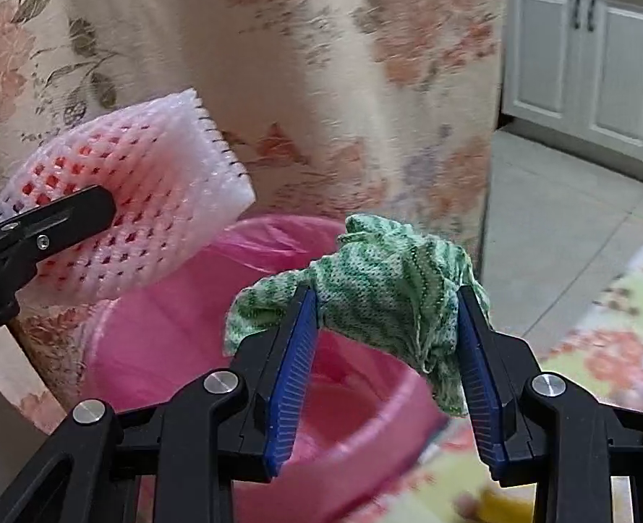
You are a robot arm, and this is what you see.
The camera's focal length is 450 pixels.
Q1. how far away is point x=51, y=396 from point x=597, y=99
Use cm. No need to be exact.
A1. roughly 182 cm

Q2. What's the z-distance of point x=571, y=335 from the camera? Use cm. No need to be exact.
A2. Around 31 cm.

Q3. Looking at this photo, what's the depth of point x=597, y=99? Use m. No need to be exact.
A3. It's roughly 1.39 m from the lens.

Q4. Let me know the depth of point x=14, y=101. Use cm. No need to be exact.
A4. It's about 23 cm away.

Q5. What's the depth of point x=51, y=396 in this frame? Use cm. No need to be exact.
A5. 31 cm from the camera.

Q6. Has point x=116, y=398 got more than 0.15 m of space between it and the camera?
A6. Yes

